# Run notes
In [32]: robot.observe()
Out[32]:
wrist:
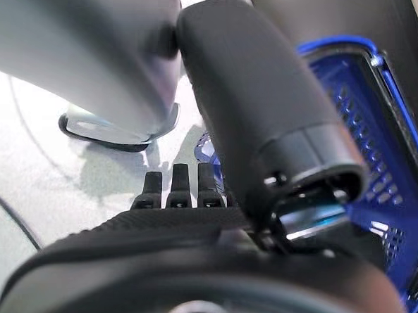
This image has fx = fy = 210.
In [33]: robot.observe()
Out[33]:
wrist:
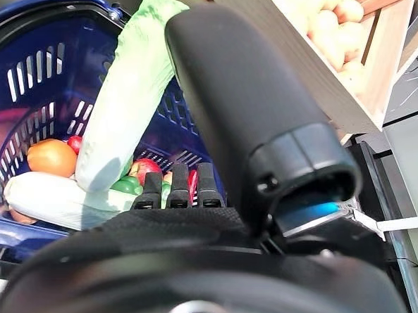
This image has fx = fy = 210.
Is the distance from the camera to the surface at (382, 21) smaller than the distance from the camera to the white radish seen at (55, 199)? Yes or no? no
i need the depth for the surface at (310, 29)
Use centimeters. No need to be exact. 35
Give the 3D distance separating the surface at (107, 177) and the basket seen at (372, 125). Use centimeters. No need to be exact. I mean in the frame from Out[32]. 56
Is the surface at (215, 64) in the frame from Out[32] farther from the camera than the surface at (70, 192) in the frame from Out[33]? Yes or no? no
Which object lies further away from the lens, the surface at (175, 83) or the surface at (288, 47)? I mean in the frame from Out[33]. surface at (175, 83)
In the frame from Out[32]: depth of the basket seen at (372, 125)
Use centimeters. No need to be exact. 38
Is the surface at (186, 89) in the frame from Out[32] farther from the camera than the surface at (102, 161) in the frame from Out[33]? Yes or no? yes
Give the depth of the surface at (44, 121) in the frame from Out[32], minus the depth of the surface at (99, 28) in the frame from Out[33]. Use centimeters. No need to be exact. 19
